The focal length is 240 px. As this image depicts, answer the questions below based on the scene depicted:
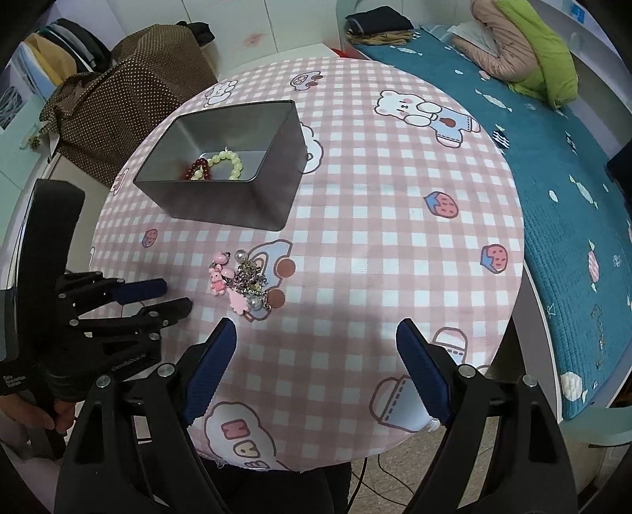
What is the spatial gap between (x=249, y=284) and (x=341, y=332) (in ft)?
0.27

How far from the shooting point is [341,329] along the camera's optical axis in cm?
16.7

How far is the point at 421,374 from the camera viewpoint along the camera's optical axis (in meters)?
0.08

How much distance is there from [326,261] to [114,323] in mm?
158

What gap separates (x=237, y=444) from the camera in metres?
0.14

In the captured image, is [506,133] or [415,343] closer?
[415,343]

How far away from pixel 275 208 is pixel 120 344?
14.2cm

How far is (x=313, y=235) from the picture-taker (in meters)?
0.20

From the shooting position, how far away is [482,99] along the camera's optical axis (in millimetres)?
623

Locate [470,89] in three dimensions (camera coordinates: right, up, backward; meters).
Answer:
(0.613, 0.663, -0.647)

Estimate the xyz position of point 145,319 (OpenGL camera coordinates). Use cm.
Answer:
(-10.9, -4.0, -12.5)

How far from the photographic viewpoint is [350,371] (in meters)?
0.15

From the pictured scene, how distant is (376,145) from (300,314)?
0.584ft

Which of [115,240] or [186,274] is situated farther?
[115,240]

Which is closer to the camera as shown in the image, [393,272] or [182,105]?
[393,272]

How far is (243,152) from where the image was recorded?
0.25 m

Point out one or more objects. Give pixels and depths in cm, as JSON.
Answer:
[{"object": "tablecloth", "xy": [394, 205], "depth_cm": 19.7}]

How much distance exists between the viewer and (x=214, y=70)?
99.4 centimetres
